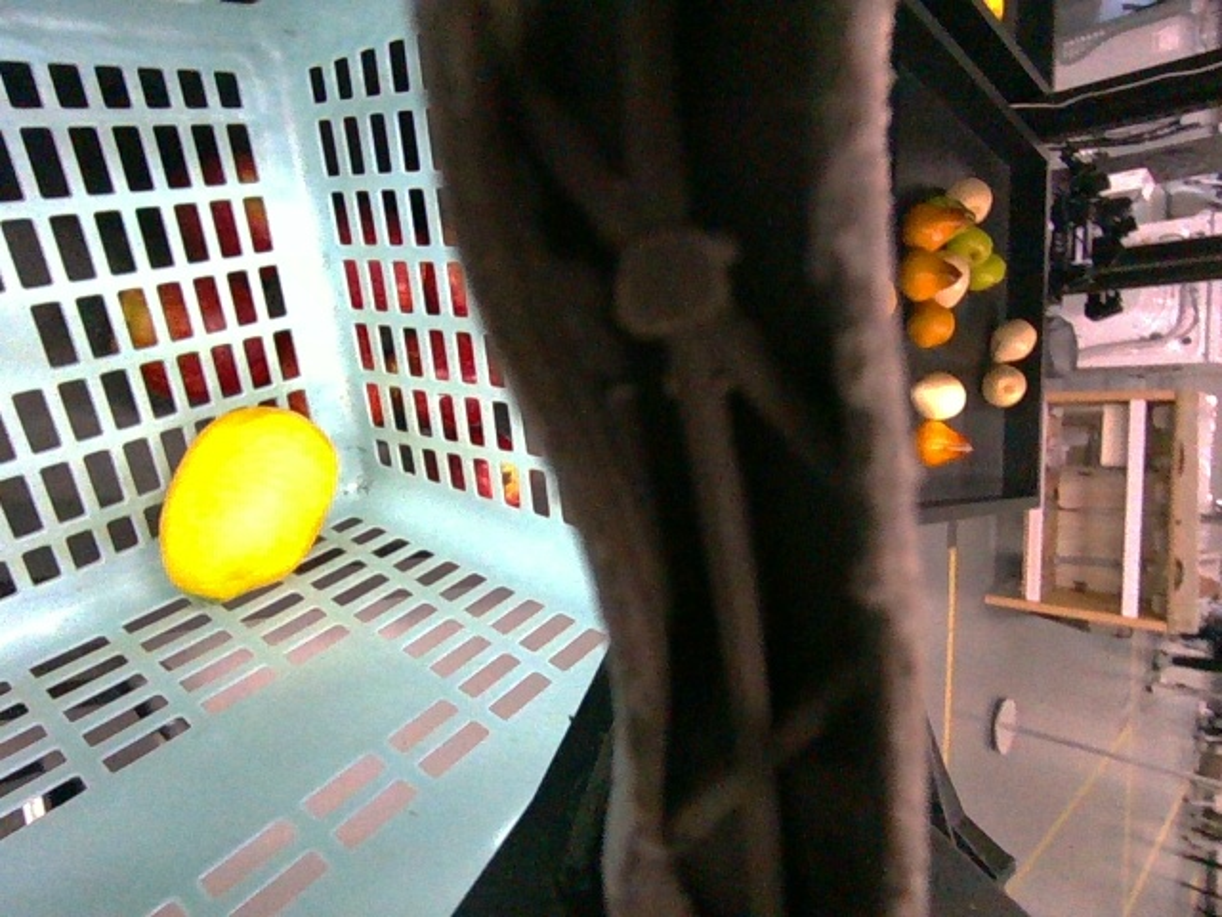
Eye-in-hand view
From where the picture was taken, the basket is about 22.8 cm away.
The depth at the lemon is 28.7 cm.
The width across the lemon works out to 5.8 cm.
